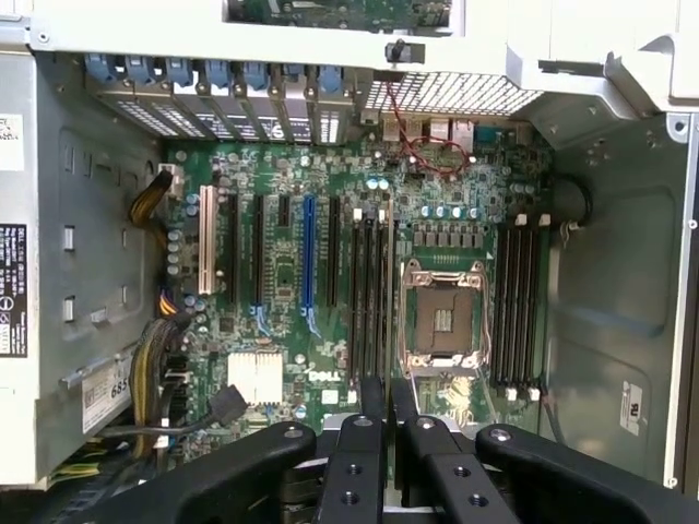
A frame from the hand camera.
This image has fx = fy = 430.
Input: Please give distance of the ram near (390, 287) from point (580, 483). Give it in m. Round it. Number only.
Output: 0.28
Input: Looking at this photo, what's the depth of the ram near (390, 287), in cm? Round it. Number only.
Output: 36
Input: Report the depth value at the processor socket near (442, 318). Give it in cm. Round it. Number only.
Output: 37
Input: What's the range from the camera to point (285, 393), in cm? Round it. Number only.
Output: 37
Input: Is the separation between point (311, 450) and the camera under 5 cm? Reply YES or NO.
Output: NO
